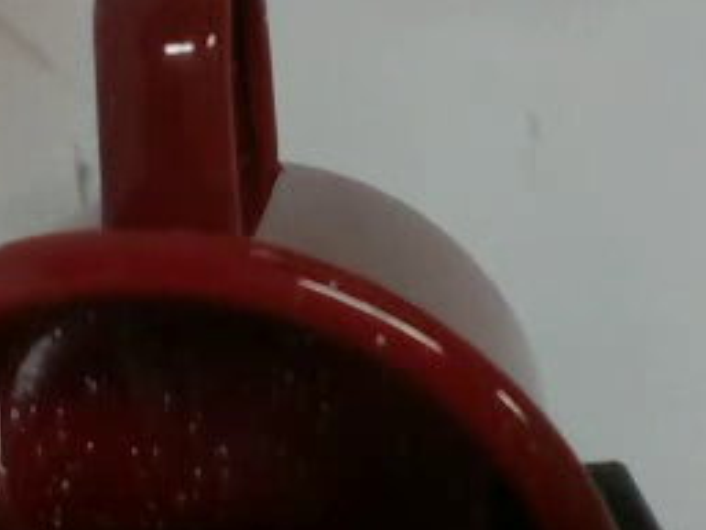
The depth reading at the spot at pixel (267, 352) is twenty-one centimetres.
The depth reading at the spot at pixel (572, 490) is fifteen centimetres.
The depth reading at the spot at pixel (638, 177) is thirty-three centimetres.
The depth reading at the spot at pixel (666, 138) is thirty-three centimetres.
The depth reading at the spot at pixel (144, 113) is sixteen centimetres.
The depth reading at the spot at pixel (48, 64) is thirty-six centimetres.
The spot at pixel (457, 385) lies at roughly fifteen centimetres from the camera.
